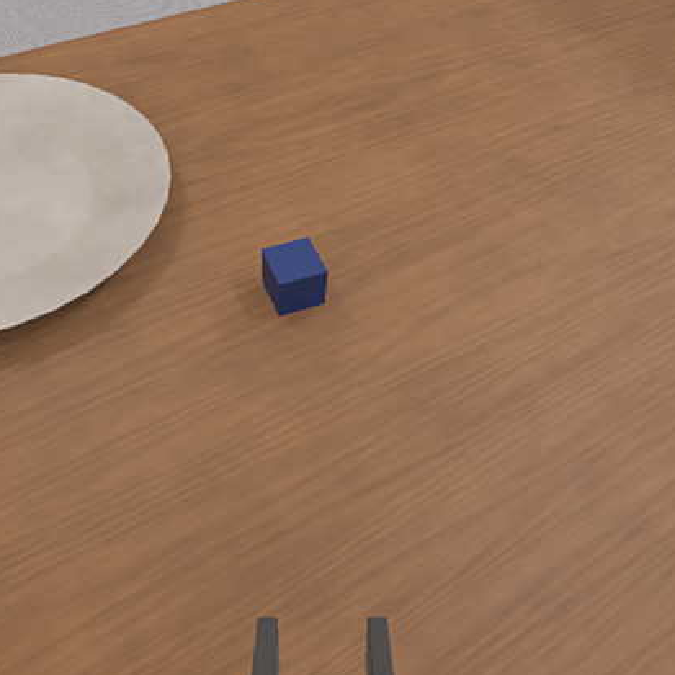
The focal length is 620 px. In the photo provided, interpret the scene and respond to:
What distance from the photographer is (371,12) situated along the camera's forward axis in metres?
0.564

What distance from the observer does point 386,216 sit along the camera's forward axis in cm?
40.7

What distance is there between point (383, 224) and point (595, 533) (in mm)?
217

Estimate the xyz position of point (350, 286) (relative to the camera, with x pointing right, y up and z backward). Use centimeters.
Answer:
(0.8, 3.0, -36.9)

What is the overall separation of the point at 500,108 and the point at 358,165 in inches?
5.38

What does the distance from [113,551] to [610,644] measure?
0.215 m

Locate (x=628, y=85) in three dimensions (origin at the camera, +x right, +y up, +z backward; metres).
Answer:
(0.238, 0.206, -0.521)

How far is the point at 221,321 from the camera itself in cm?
34.7

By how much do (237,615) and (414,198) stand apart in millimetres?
280

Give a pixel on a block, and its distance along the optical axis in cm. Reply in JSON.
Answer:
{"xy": [293, 277], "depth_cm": 33.3}

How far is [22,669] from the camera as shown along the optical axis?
0.785 feet

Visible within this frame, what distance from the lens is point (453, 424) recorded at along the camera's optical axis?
320mm

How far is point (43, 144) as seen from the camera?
418mm

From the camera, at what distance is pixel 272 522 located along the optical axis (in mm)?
282

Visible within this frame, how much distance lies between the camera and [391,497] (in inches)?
11.56
